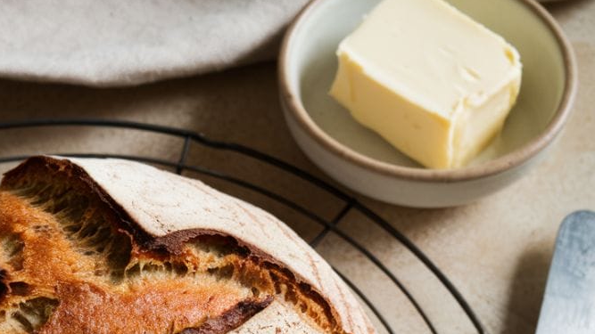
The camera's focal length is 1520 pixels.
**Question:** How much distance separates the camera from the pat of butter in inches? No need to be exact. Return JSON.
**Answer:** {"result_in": 23}

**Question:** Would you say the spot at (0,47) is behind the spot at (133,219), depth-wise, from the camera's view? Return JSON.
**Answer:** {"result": true}

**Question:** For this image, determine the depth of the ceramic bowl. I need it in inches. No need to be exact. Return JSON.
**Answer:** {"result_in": 24}

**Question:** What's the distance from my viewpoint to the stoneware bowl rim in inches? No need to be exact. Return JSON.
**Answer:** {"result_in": 23}

